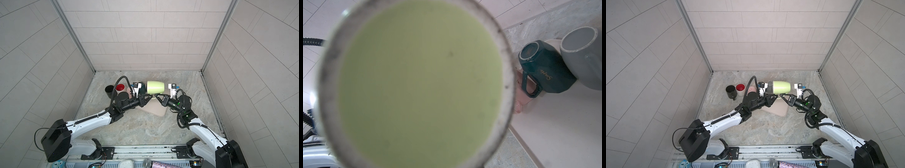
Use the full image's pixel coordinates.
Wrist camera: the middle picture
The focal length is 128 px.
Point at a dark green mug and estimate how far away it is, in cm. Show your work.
Location: (548, 70)
Edge pixels: (524, 46), (555, 93)
Size in pixels = sqrt((555 - 524)^2 + (93 - 46)^2) = 56 px
True size: about 12.6 cm
Depth = focal length * true size / size in pixels = 128 * 12.6 / 56 = 28.8 cm
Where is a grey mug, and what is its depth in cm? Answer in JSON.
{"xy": [599, 62], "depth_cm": 20.0}
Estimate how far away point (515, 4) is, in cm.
58.3
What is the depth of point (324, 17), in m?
0.62
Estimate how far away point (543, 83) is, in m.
0.30
